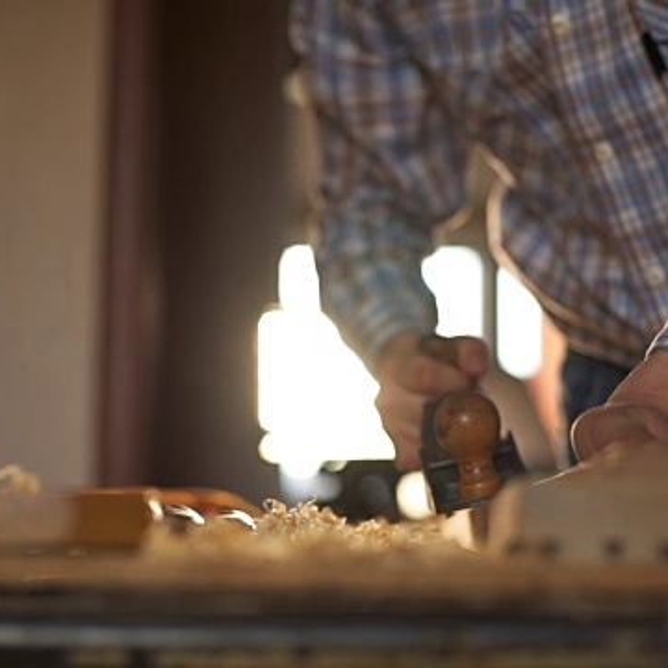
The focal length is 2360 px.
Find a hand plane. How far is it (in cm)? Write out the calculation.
Pixel: (462, 446)
Edges: (442, 338), (481, 539)
Span in the image = √((481 - 442)² + (539 - 338)²) = 205 px
True span ≈ 14.3 cm
Depth = focal length × true span / span in the image = 2360 × 14.3 / 205 = 164.6 cm
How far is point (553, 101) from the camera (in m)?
2.011
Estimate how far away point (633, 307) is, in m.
1.984
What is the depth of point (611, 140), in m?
1.959
